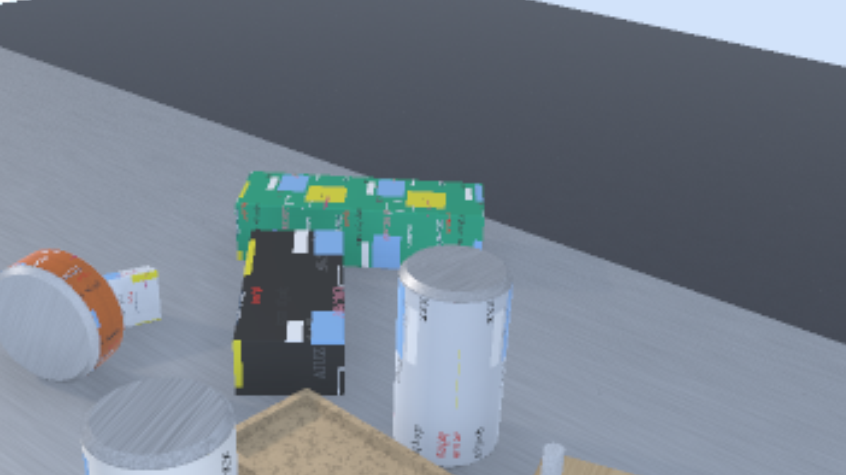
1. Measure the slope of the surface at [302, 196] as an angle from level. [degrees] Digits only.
2
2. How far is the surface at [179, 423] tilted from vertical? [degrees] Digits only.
90
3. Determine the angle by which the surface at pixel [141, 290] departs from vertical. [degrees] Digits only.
0
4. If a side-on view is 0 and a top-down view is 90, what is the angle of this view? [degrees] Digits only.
26
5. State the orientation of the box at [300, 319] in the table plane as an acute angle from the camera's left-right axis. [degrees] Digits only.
86
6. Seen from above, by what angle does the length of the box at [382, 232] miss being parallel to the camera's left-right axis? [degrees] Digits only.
2
